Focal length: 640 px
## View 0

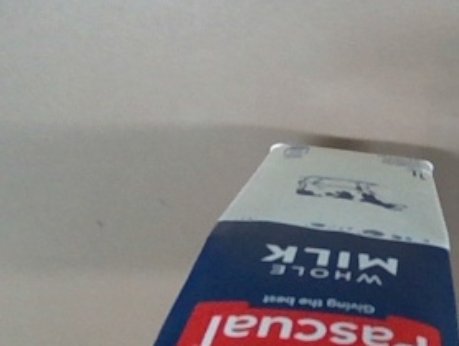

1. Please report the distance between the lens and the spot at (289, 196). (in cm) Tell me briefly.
About 22.7 centimetres from the camera.
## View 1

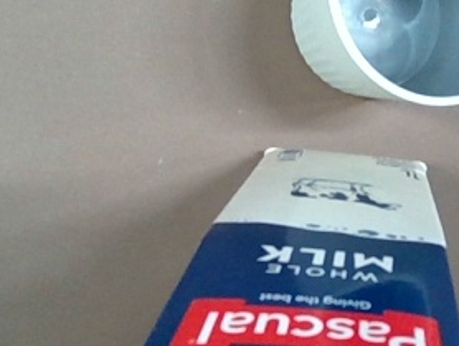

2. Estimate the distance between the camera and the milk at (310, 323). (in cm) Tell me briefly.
13.7 centimetres.
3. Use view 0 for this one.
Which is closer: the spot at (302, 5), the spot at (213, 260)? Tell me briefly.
Should be the spot at (213, 260).
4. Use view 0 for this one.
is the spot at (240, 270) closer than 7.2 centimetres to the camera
Nope.
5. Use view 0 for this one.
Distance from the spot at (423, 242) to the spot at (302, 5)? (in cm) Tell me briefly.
~17.5 centimetres
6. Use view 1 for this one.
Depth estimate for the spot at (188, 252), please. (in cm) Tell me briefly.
Roughly 31.2 centimetres.
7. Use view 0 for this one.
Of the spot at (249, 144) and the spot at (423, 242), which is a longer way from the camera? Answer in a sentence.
The spot at (249, 144) is more distant.
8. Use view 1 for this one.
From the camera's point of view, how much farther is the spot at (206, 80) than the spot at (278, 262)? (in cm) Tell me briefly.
About 14.0 centimetres.
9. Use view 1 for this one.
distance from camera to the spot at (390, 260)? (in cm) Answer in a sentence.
I'd say 16.5 centimetres.
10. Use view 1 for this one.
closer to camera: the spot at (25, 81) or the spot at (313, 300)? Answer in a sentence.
The spot at (313, 300) is in front.
